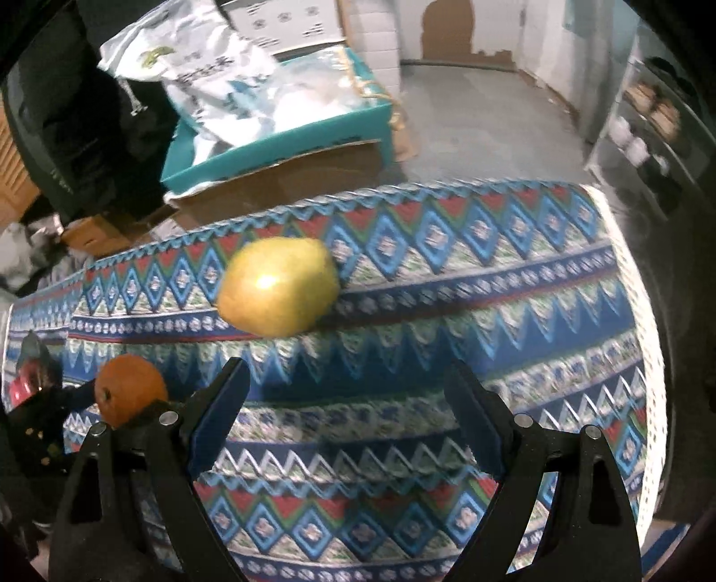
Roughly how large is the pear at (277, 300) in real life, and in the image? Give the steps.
Real size: about 6.0 cm
Edges: (276, 337), (280, 237)
Size in the image = sqrt((280 - 276)^2 + (337 - 237)^2) = 100 px
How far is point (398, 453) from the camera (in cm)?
15.6
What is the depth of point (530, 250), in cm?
17.9
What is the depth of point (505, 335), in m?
0.17
